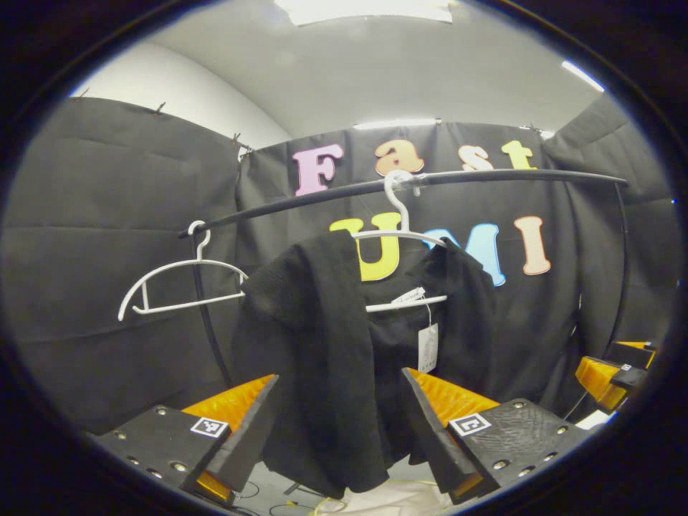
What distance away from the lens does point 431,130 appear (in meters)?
0.945

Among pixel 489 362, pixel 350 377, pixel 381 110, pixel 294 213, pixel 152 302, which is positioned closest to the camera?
pixel 350 377

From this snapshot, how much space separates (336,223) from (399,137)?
0.637 meters

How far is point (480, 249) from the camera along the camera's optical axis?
2.641 feet

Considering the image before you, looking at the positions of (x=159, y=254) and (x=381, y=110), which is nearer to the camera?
(x=159, y=254)

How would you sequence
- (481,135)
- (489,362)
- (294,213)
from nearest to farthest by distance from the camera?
(489,362) < (481,135) < (294,213)

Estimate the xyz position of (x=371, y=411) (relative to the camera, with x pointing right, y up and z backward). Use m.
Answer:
(0.026, -0.157, -0.161)

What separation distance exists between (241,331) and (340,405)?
0.403 ft

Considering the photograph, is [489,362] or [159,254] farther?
[159,254]

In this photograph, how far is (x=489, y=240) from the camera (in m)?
0.790

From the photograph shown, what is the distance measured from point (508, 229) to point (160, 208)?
4.916 ft

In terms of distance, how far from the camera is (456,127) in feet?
2.846

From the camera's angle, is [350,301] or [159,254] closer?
[350,301]

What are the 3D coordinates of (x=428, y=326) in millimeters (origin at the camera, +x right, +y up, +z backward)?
(125, -114, -309)

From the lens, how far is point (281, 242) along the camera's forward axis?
3.787 feet

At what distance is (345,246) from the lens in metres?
0.224

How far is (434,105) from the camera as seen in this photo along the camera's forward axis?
7.460 ft

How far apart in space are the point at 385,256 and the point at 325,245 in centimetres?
75.1

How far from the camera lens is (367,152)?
1129mm

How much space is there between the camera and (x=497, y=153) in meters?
0.757

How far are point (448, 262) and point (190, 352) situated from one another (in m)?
0.997

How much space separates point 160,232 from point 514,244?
1.479 meters

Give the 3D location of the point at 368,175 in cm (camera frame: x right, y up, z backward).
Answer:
(12.9, 48.0, -110.5)
